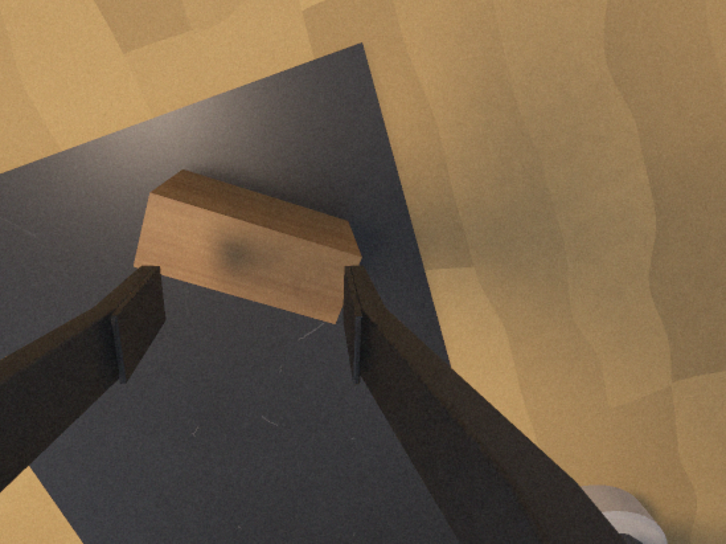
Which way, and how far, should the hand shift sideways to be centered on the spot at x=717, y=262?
right 260 millimetres
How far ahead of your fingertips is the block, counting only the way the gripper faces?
43 millimetres
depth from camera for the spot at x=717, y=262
251 millimetres
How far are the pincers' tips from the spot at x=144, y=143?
122 millimetres
